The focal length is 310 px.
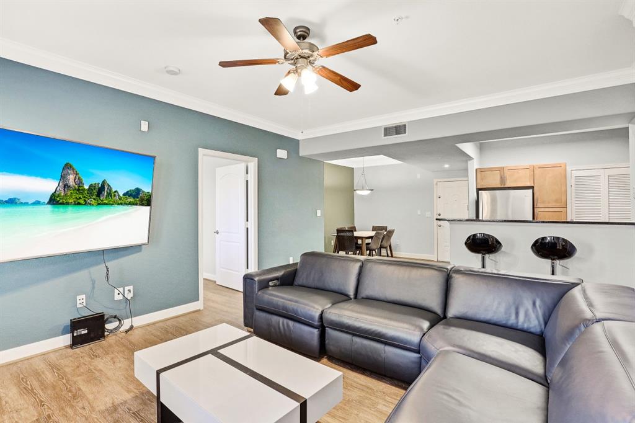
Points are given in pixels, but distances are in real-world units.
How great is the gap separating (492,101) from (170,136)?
3.88 m

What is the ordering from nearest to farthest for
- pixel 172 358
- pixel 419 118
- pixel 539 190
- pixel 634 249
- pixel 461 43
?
pixel 172 358 < pixel 461 43 < pixel 634 249 < pixel 419 118 < pixel 539 190

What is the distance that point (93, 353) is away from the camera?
2.77m

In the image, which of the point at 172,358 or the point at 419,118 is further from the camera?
the point at 419,118

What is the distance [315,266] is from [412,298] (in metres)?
1.10

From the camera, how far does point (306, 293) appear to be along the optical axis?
294cm

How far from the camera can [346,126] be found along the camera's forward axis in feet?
16.1

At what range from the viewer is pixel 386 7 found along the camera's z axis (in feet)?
7.04

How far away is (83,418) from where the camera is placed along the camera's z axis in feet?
6.25

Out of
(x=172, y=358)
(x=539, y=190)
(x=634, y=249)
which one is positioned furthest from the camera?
(x=539, y=190)

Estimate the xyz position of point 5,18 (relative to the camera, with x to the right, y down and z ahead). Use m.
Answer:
(-2.27, -1.40, 2.26)

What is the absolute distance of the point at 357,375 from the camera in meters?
2.38

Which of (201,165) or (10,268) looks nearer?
(10,268)

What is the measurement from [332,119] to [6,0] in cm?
351

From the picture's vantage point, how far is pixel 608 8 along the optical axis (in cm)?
215

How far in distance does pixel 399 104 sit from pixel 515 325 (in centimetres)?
292

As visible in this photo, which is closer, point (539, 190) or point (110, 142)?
point (110, 142)

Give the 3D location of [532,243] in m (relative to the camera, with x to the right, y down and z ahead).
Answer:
(2.46, 0.37, 3.56)

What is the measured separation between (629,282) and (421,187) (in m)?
4.95

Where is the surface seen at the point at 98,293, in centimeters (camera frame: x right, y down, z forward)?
(-221, 82, 313)

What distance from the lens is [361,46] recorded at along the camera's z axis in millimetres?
1996

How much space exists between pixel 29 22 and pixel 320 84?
2.44 meters

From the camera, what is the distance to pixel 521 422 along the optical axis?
1.16 metres
